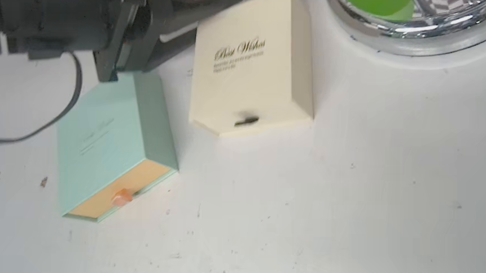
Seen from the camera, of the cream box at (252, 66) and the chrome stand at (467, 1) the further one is the cream box.
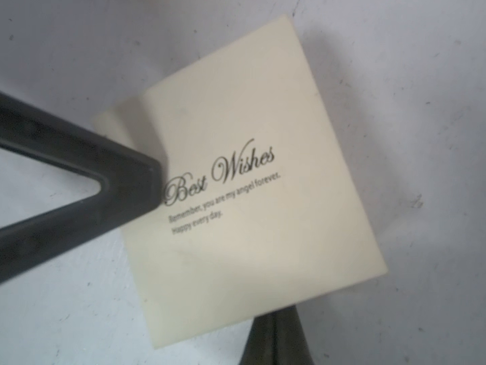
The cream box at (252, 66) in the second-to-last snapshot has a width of 8.8 centimeters.
